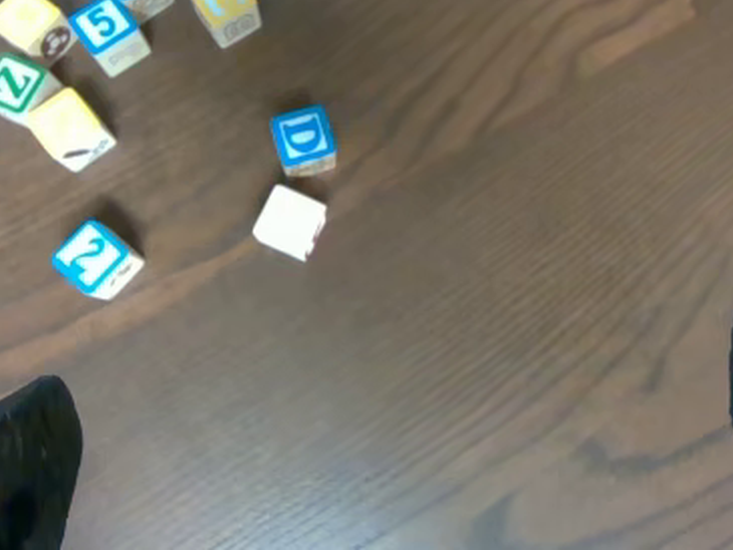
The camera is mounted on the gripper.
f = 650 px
Cropping away the lower part of the picture bit by bit, which of the blue-faced cube near [97, 261] or the pale yellow-faced cube near [225, 7] is the last to remain?
[A] the pale yellow-faced cube
[B] the blue-faced cube
=> [A] the pale yellow-faced cube
If this shot were printed on clear film and looked at from the front, would the pale yellow-faced cube near [225, 7] appear on the left or right of the blue-faced cube near [97, 261]?
[A] left
[B] right
=> [B] right
Moving a pointer leftward across the image, is the pale yellow-faced cube near [225, 7] reached after the blue-faced cube near [97, 261]?
[A] no
[B] yes
=> [A] no
